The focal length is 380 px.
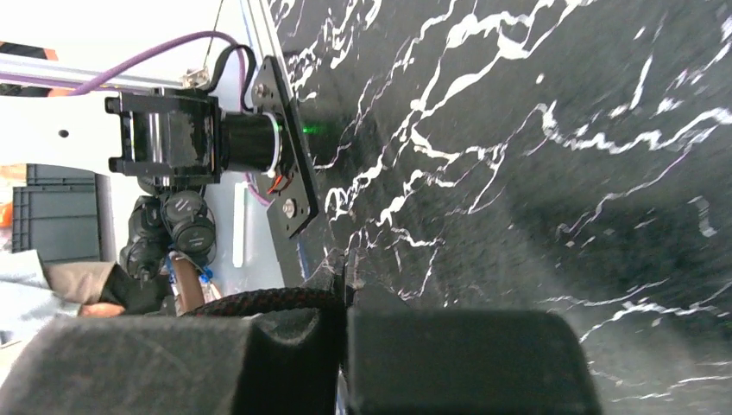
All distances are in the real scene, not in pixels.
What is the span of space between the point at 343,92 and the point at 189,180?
157mm

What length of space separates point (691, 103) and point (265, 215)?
0.412m

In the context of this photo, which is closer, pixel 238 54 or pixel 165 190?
pixel 238 54

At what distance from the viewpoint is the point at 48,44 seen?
0.544m

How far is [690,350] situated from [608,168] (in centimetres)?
7.1

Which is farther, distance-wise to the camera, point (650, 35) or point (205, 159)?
point (205, 159)

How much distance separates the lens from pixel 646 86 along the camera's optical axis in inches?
5.42

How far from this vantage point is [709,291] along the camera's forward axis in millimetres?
126

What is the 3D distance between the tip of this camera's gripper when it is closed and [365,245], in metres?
0.140

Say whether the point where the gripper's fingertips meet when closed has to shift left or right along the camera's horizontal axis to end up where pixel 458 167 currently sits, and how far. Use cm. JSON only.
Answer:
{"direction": "right", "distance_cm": 6.0}

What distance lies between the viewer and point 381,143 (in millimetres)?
268

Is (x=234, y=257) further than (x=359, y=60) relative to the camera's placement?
Yes

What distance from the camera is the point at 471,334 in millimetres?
33

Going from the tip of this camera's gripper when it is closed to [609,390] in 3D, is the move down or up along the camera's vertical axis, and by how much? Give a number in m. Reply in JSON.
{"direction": "down", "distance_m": 0.056}

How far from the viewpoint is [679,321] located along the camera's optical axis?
13.3cm

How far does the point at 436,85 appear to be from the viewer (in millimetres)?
222

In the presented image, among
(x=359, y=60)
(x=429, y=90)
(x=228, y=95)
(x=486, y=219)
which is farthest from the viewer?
(x=228, y=95)

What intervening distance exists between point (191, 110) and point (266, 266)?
21.9 cm

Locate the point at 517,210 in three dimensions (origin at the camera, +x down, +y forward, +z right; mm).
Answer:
(0, 183, 74)

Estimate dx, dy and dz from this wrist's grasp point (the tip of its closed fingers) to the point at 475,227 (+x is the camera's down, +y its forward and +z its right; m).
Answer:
(-0.009, 0.055, 0.067)

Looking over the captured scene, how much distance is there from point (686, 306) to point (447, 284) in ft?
0.370

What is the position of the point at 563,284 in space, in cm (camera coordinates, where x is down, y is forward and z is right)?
(3.3, 16.7, 8.8)

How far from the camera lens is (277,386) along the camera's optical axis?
4.5cm

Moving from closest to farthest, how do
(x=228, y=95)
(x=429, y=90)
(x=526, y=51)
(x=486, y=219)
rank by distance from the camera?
(x=526, y=51), (x=486, y=219), (x=429, y=90), (x=228, y=95)

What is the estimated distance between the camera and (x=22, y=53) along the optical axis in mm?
545

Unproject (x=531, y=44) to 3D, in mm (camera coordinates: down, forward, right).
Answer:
(-77, 173, 77)

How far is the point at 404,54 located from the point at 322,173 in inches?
5.27
